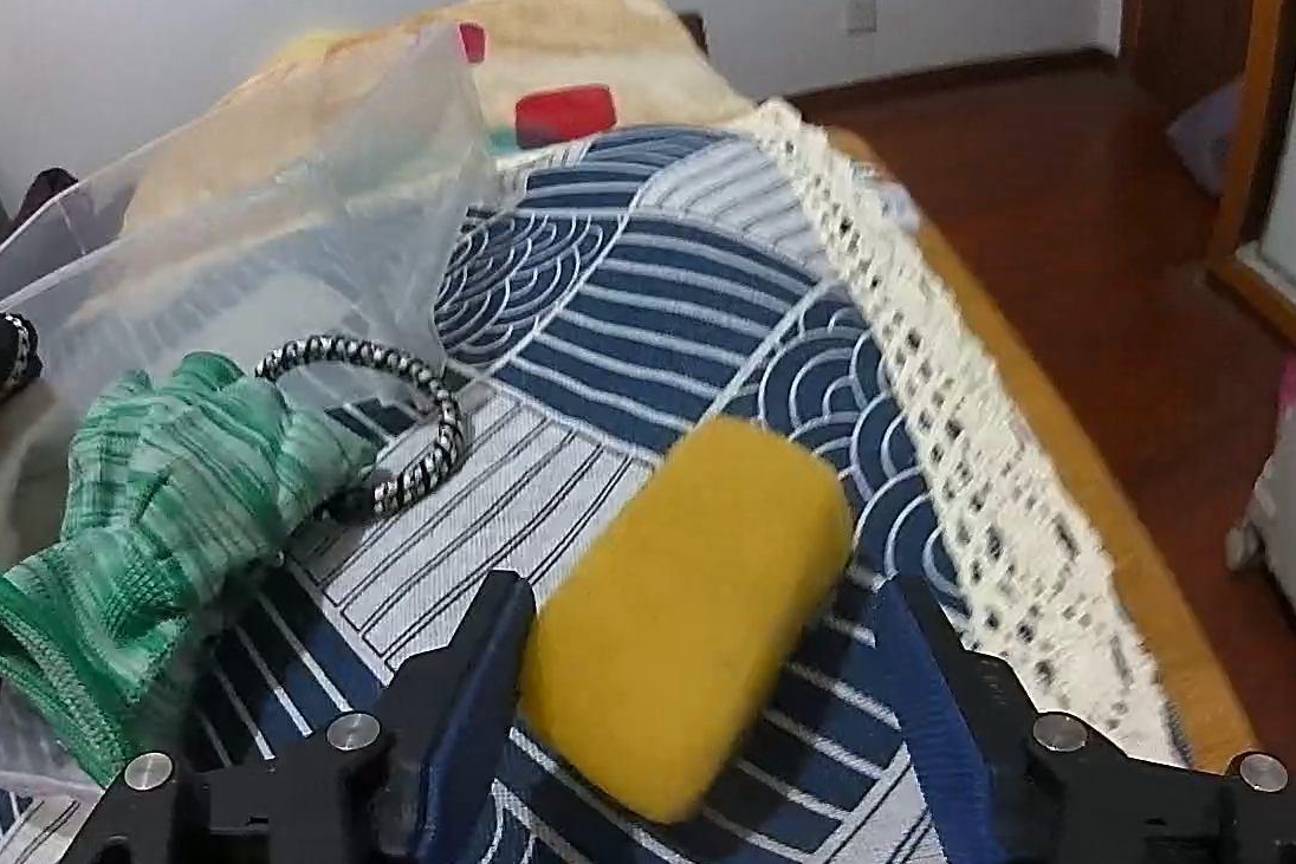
Operator: Give a pixel on the green knit glove, and its distance along the optical axis in centimeters.
Robot: <167, 494>, 12 cm
Operator: Can you see a yellow sponge?
Robot: yes
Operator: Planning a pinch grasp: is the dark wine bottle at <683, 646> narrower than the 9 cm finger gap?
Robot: The camera can't see the dark wine bottle from here.
